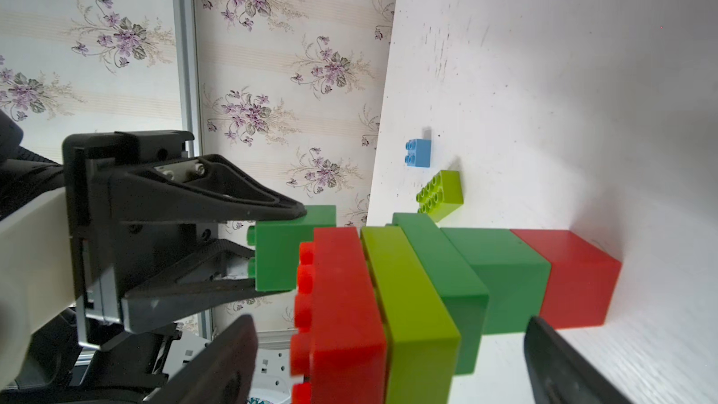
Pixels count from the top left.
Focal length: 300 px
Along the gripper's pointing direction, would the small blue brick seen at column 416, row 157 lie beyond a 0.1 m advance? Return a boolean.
True
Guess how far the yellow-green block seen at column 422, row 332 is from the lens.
About 0.078 m
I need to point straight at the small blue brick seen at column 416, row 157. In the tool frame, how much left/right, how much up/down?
0.037 m right, 0.068 m down
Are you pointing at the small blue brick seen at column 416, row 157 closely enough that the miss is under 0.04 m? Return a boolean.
False
